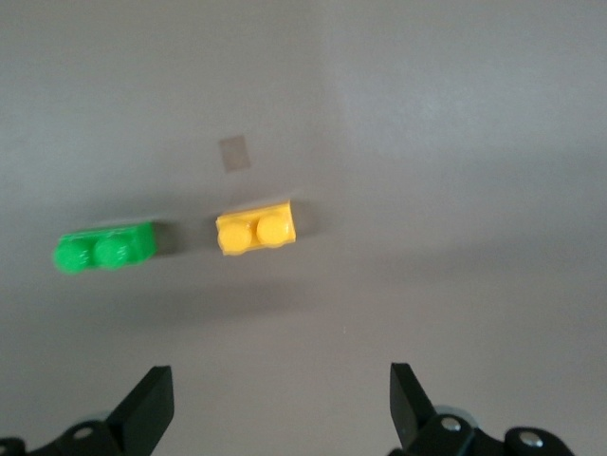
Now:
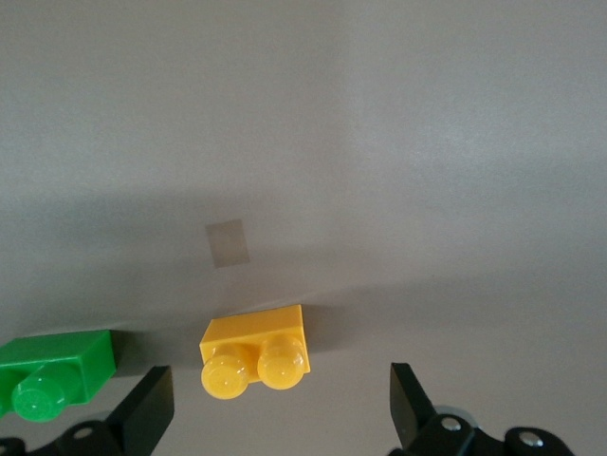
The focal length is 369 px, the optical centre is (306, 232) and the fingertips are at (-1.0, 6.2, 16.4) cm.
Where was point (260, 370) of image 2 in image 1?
[259, 233]
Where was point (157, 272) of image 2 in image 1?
[183, 176]
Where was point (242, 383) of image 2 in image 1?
[246, 240]
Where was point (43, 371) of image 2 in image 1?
[111, 237]
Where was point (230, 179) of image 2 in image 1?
[234, 105]
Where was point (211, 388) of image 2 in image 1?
[226, 242]
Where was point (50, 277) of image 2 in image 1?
[106, 182]
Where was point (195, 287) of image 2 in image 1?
[212, 187]
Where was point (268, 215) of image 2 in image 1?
[264, 132]
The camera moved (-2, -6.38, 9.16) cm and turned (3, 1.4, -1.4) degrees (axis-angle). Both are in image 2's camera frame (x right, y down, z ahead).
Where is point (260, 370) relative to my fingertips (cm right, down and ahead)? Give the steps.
Match in image 1: (259, 233)
Lens distortion: small
With the camera's turn undone = (259, 233) rotated by (-3, -1.4, 1.4) degrees = (249, 251)
Shift in y = 251 - 370 = -119 px
Pixels from centre = 251 - 232 = 19 px
Depth = (focal length · move down - pixels from centre · move ahead) / shift = (369 · (-6.38) - 19 · 9.16) / (-119) = (-2354.22 - 174.04) / (-119) = -2528.26 / (-119) = 21.2 cm
Right of the camera = (x - centre x) · depth / focal length = (260 - 306) · 21.2 / 369 = -2.6 cm
Down from the camera = (y - centre y) · depth / focal length = (370 - 232) · 21.2 / 369 = 7.9 cm
Offset = (right, down, depth) - fingertips = (-2.6, 7.9, 21.2) - (-1.0, 6.2, 16.4) = (-1.6, 1.7, 4.8) cm
Would the fingertips close on that exact spot? no
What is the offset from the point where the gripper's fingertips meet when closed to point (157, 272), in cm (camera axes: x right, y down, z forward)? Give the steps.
Match in image 1: (183, 176)
Lens distortion: small
With the camera's turn undone = (183, 176) rotated by (-3, -1.4, 1.4) degrees = (175, 192)
Shift in y = 192 - 272 = -80 px
Pixels from centre = 192 - 232 = -40 px
Depth = (focal length · move down - pixels from centre · move ahead) / shift = (369 · (-6.38) - (-40) · 9.16) / (-80) = (-2354.22 - (-366.4)) / (-80) = -1987.82 / (-80) = 24.8 cm
Right of the camera = (x - centre x) · depth / focal length = (157 - 306) · 24.8 / 369 = -10.0 cm
Down from the camera = (y - centre y) · depth / focal length = (272 - 232) · 24.8 / 369 = 2.7 cm
Offset = (right, down, depth) - fingertips = (-10.0, 2.7, 24.8) - (-1.0, 6.2, 16.4) = (-9.0, -3.5, 8.4) cm
Would the fingertips close on that exact spot? no
